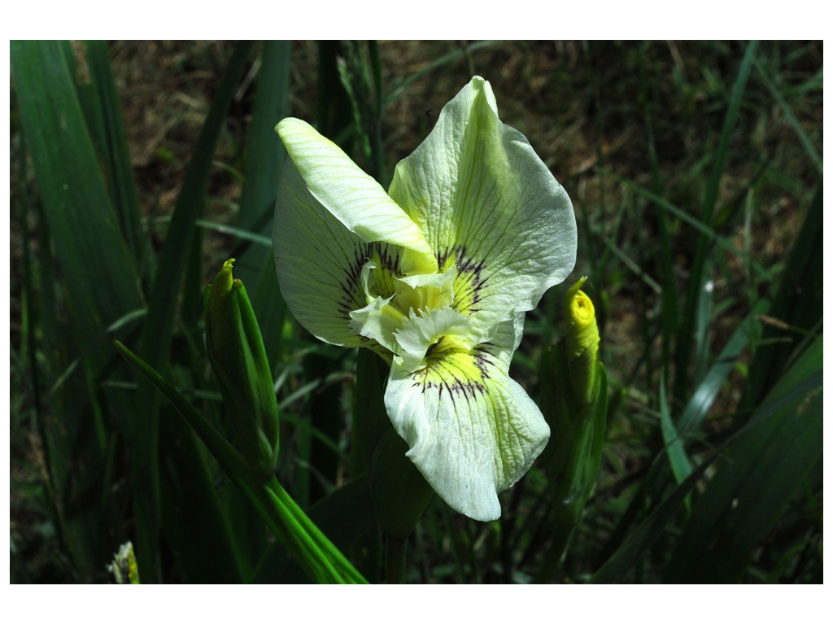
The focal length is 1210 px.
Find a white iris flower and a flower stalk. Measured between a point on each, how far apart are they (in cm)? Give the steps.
White iris flower: at (432, 283), depth ~ 31.7 cm
Flower stalk: at (573, 417), depth ~ 35.6 cm
Gap in the image plane ~ 5.7 cm
Depth gap = 35.6 - 31.7 = 3.9 cm
Total distance = sqrt(gap in the image plane**2 + depth gap**2) = sqrt(5.7**2 + 3.9**2) = 6.9 cm
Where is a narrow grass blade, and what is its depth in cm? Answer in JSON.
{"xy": [166, 312], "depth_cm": 39.7}
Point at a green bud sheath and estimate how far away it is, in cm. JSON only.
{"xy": [242, 370], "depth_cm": 31.7}
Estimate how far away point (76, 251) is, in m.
0.440
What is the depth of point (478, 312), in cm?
32.6
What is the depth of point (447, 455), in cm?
30.0
